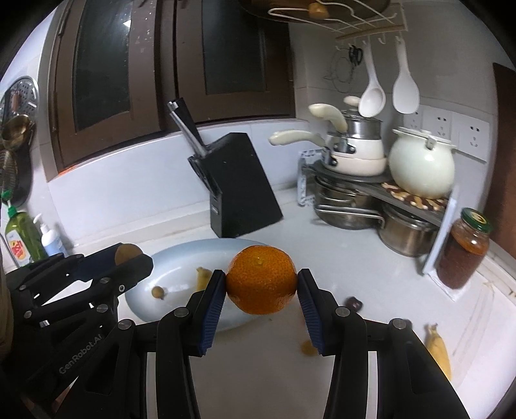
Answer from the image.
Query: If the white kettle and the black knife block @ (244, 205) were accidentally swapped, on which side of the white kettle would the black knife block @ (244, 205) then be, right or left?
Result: Right
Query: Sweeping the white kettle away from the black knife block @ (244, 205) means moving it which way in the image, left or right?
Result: Right
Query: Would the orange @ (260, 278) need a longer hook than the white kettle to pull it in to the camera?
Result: No
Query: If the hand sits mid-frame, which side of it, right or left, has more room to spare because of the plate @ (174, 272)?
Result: Right
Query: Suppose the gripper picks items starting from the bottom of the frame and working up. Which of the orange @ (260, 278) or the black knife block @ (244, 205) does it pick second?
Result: The black knife block
